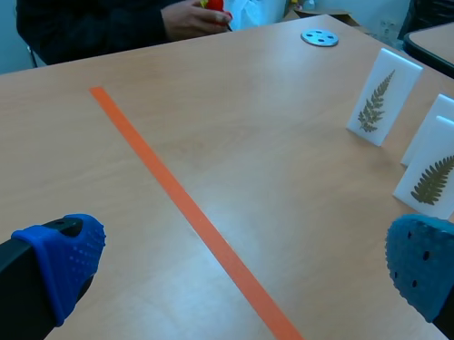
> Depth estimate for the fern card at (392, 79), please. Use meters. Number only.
0.435
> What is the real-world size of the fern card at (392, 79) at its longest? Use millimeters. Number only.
110
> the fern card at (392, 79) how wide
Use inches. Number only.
2.1
